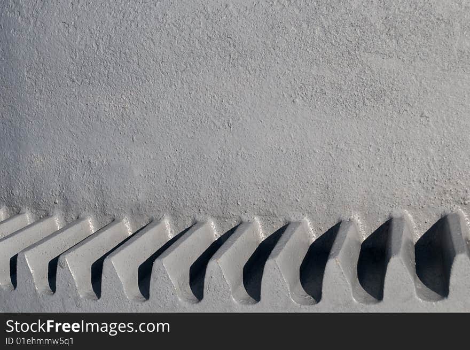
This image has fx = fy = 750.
grip width for the angled ridge located at [91, 259]: 2 inches
the angled ridge located at [91, 259] observed depth: 41 inches
